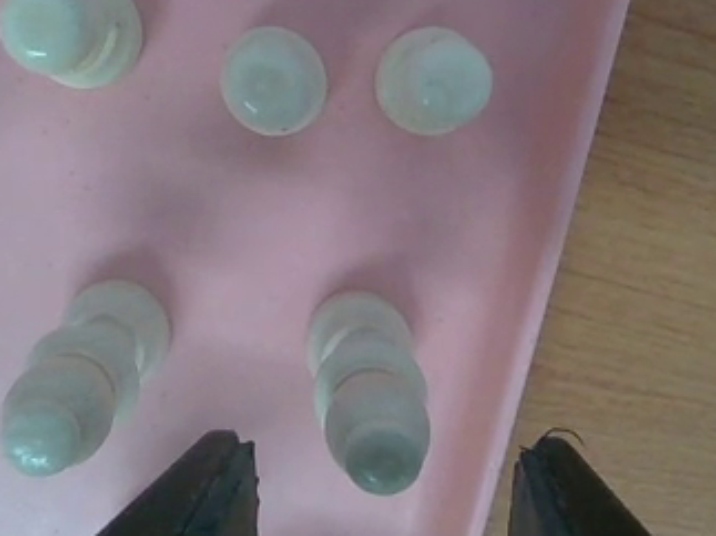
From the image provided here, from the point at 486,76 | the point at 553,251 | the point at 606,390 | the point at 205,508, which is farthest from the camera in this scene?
the point at 606,390

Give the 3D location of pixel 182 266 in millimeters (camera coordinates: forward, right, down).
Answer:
(136, -27, 0)

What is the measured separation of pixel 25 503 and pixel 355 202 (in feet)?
0.235

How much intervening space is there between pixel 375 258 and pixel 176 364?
0.117 feet

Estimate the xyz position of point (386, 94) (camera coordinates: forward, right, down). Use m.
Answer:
(0.125, 0.004, -0.025)

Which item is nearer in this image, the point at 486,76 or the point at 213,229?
the point at 486,76

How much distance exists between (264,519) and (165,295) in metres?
0.041

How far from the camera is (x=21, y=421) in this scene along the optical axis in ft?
0.320

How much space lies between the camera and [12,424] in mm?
98

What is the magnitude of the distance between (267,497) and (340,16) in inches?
3.07

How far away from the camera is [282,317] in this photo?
0.139m

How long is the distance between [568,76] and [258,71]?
0.163ft

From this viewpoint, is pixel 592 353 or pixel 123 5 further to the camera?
pixel 592 353

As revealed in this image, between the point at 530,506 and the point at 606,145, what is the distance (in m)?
0.072

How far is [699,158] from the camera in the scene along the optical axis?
0.454 ft

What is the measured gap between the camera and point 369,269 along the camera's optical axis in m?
0.137

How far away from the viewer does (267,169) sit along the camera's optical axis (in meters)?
0.133

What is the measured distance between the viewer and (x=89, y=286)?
0.445 ft

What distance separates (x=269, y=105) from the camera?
104mm

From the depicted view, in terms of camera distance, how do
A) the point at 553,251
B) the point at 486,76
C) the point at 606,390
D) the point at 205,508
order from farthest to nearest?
the point at 606,390
the point at 553,251
the point at 486,76
the point at 205,508

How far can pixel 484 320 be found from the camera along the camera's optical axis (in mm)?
139

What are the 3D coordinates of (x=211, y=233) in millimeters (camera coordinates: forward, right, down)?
(135, -22, -5)

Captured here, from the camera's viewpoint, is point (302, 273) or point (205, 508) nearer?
point (205, 508)
